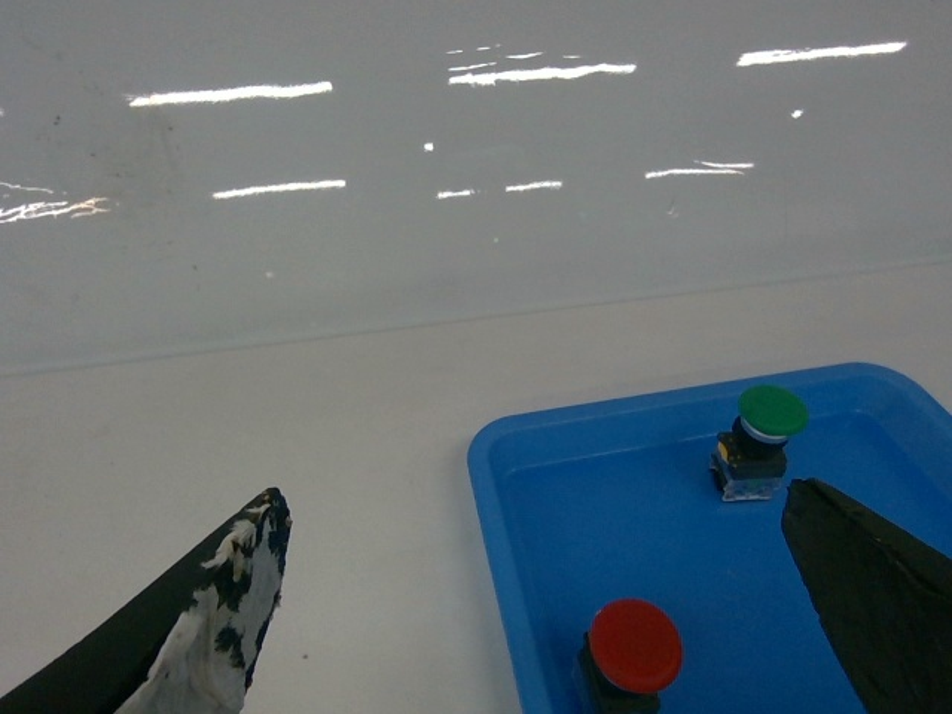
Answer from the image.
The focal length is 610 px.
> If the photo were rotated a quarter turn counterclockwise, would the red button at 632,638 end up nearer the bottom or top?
top
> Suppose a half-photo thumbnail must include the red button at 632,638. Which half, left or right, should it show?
right
